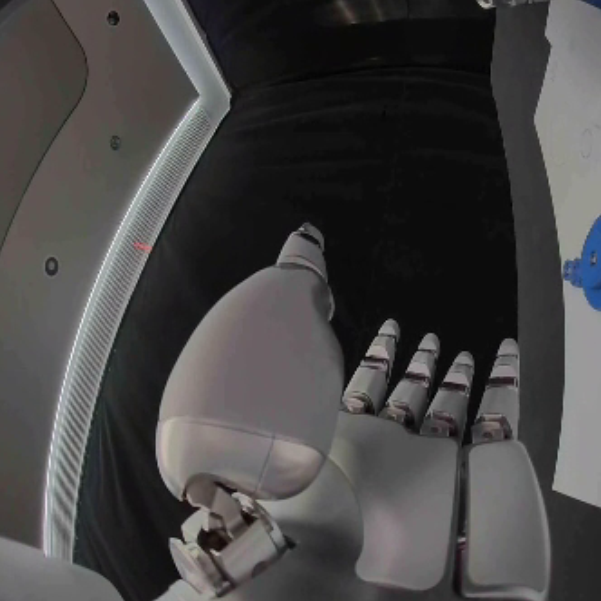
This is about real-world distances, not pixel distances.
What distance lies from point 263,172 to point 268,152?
91 millimetres

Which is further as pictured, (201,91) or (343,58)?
(201,91)

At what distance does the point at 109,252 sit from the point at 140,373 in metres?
0.47

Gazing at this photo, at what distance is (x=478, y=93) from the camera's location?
2.009 feet

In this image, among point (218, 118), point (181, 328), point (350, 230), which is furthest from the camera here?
point (218, 118)

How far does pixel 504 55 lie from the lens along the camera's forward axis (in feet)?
0.86

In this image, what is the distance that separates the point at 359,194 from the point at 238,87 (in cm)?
111.3

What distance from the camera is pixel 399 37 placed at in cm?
68.8

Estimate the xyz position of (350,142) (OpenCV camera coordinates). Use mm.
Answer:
(168, -444, 785)

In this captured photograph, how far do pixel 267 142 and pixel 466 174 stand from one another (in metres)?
0.80

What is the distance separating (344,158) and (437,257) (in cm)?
42.1

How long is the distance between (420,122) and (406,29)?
33.8 cm

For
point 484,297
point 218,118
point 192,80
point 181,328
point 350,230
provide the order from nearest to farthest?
point 484,297, point 350,230, point 181,328, point 192,80, point 218,118

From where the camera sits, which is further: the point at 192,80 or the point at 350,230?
the point at 192,80

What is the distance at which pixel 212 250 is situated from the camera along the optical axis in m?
0.90

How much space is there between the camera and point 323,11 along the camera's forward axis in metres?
0.72

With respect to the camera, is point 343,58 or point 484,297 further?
point 343,58

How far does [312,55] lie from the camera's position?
92.4 cm

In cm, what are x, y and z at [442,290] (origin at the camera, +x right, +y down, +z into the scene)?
(33.2, -1.4, 52.2)

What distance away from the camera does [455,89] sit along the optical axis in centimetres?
65.8

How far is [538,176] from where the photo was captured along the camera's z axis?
208 mm

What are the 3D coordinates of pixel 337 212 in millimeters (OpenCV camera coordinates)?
(109, -210, 717)

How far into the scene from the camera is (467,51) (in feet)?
1.94
